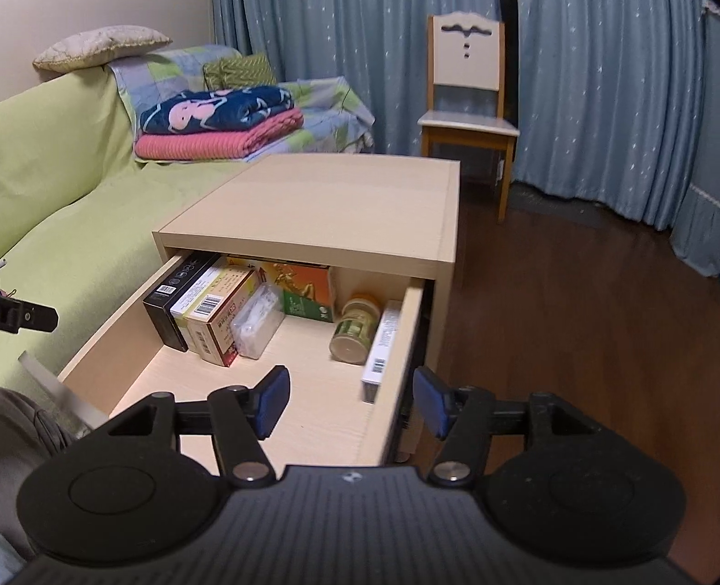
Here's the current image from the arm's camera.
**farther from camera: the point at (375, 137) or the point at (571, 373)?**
point at (375, 137)

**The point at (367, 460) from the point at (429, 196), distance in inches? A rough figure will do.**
13

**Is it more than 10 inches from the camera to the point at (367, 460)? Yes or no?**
no

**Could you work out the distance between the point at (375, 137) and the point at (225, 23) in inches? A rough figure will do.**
43

